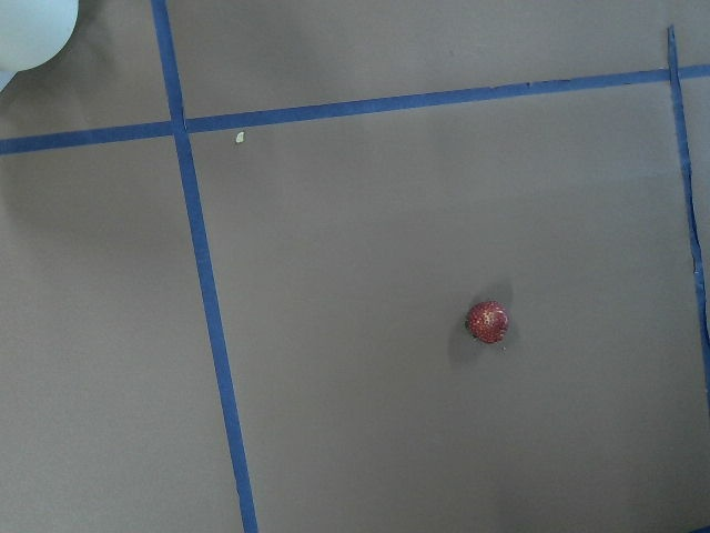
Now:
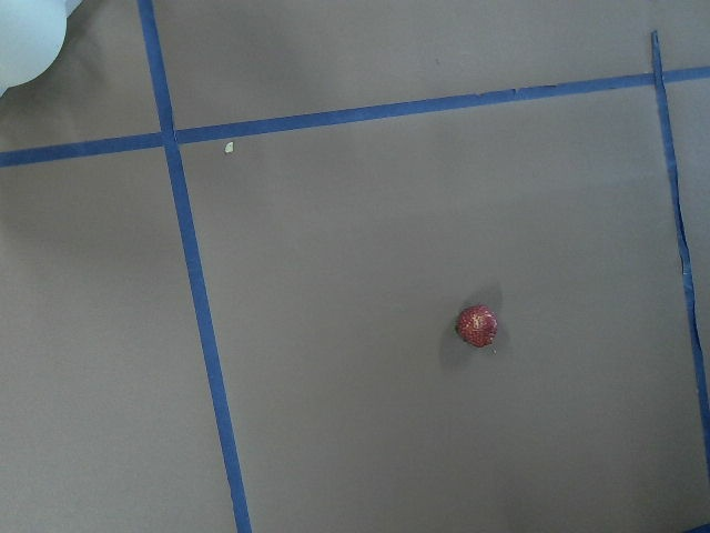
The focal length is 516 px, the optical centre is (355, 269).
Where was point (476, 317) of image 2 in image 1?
[487, 312]
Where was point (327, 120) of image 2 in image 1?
[339, 111]
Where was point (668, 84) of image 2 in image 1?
[683, 81]
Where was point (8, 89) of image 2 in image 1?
[17, 74]
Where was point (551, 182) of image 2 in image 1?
[564, 178]
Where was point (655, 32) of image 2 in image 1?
[671, 28]
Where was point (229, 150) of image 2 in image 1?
[239, 140]
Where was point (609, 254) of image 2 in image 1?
[621, 252]
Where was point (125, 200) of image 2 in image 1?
[134, 189]
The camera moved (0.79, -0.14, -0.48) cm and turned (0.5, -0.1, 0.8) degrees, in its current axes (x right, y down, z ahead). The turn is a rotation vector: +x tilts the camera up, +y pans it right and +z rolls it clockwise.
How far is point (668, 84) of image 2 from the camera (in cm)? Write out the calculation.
Same point in image 1: (683, 81)
Lens distortion: small
Without the rotation = (683, 81) rotated by (-0.5, 0.1, -0.8) degrees = (681, 81)
Shift in x = 681 - 668 = 13 px
Pixels from centre = 681 - 355 = 326 px
Depth = (focal length · move right - pixels from centre · move ahead) / shift = (516 · 0.79 - 326 · (-0.48)) / 13 = (407.64 - (-156.48)) / 13 = 564.12 / 13 = 43.4 cm
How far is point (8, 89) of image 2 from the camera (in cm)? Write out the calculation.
Same point in image 1: (17, 74)
Lens distortion: small
Without the rotation = (17, 74) rotated by (-0.5, 0.1, -0.8) degrees = (17, 84)
Shift in x = 17 - 8 = 9 px, too small to triangulate
Depth ≈ 33.7 cm
